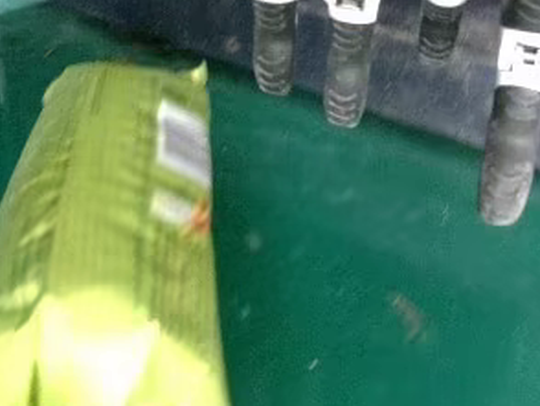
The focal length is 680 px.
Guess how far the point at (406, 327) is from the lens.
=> 19.8 centimeters
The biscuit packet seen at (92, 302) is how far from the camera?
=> 12.9 centimeters
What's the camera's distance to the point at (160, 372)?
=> 12.9 centimeters
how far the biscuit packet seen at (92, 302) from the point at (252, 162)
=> 13.4 centimeters
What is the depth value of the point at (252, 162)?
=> 25.7 centimeters
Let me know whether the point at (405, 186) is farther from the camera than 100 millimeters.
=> yes
